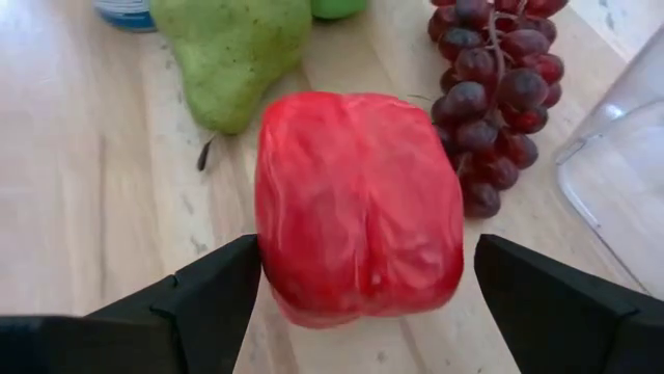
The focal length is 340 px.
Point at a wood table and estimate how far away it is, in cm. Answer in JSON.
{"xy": [93, 208], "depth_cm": 16.3}
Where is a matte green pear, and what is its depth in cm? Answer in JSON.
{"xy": [233, 52], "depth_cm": 15.4}
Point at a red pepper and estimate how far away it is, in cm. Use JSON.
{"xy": [357, 203], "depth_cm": 9.5}
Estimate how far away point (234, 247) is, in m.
0.09
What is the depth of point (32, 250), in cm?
15.4
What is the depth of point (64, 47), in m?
0.21
